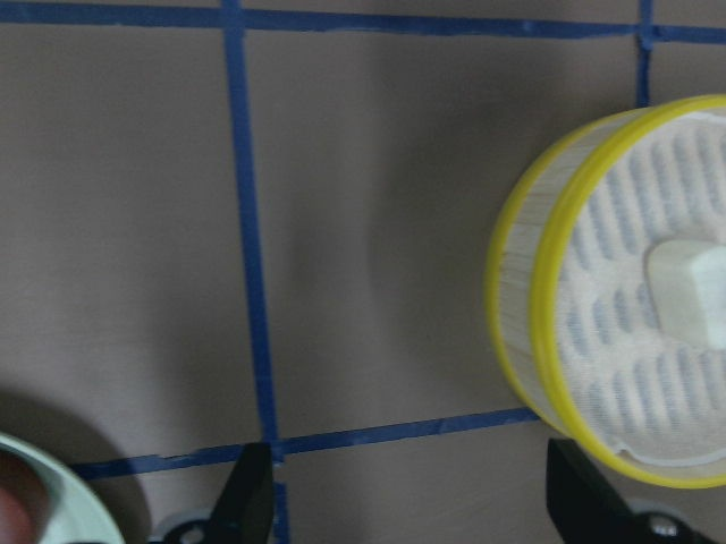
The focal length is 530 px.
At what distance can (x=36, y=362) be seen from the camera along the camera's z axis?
276mm

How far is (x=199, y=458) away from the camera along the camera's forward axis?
0.30 metres

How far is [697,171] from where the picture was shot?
0.31m

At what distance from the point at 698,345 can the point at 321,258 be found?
0.755 feet

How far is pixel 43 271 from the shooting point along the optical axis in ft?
0.89

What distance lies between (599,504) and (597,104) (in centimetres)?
27.1

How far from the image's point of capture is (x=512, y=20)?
302 mm

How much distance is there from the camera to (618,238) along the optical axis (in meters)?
0.31

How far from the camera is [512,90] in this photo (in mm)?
308

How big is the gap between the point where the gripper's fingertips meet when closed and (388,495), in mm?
189

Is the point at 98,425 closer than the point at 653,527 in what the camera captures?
No

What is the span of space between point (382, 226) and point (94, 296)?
16.0cm

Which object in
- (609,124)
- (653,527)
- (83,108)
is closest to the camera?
(653,527)

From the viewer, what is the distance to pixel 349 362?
0.31 meters

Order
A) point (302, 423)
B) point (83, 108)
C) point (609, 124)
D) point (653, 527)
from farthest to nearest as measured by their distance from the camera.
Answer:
point (302, 423) → point (609, 124) → point (83, 108) → point (653, 527)

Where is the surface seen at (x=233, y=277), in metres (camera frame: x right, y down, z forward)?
(-0.073, 0.002, 0.291)

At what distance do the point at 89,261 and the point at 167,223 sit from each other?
0.04 meters

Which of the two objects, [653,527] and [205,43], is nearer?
[653,527]

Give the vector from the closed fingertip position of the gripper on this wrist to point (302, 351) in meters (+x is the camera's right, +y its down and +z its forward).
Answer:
(-0.049, -0.012, 0.145)

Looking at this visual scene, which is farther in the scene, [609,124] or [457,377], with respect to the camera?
[457,377]

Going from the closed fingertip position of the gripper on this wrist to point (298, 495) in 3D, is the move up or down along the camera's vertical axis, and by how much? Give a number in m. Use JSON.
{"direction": "down", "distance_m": 0.077}

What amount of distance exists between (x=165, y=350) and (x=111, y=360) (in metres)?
0.03

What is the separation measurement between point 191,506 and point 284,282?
0.14 m

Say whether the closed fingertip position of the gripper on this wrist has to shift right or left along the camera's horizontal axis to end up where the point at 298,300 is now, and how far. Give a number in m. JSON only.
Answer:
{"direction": "left", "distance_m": 0.051}

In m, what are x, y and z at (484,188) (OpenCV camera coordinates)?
(0.071, -0.051, 0.313)

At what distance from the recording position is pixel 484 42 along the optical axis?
0.30 m

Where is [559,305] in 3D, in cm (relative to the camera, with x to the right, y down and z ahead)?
(11.2, 1.8, 30.5)
